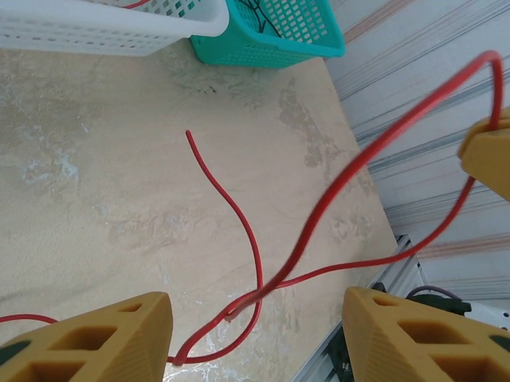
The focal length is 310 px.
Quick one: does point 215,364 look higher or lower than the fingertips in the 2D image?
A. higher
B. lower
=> B. lower
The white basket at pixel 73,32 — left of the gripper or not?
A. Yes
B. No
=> A. Yes
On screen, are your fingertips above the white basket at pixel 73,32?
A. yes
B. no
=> B. no
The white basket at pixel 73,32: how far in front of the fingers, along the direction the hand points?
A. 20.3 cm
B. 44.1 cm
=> A. 20.3 cm
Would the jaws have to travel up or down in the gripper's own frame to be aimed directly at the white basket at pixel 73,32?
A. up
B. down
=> A. up
